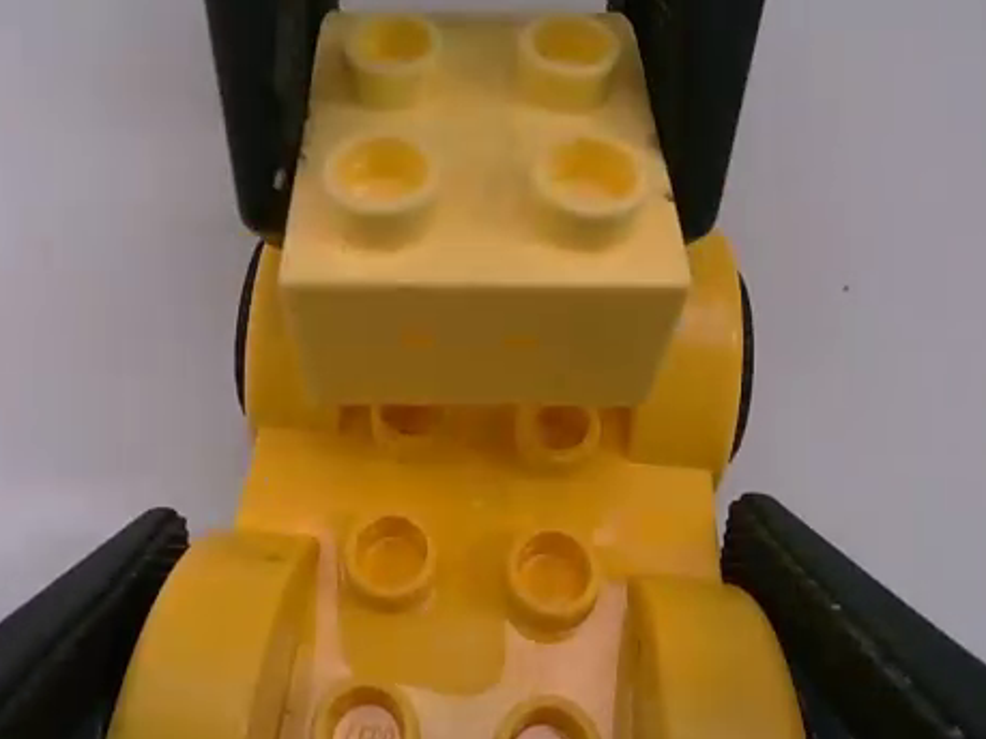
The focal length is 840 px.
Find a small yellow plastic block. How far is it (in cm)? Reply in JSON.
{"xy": [486, 248], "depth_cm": 7.1}
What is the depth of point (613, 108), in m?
0.08
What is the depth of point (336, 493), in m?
0.09
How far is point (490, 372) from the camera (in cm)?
7.7
